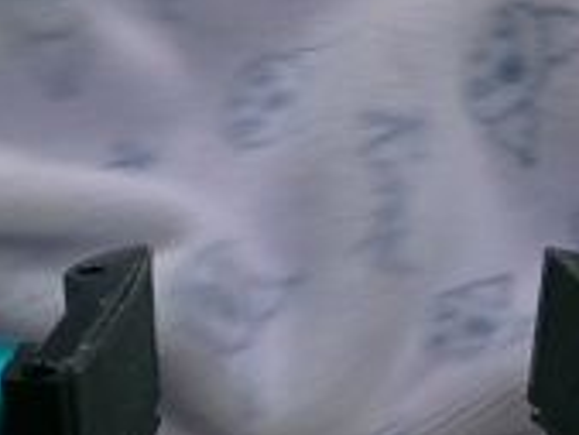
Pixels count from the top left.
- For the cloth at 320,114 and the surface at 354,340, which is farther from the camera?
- I think the cloth at 320,114.
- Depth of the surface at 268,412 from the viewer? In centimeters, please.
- 10.2 centimeters, roughly.
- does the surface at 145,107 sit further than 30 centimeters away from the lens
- No
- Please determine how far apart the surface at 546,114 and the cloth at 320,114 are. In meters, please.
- It comes to 0.044 meters.
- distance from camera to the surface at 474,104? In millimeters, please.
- The camera is 140 millimeters from the surface at 474,104.
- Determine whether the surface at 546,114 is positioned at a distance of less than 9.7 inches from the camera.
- Yes
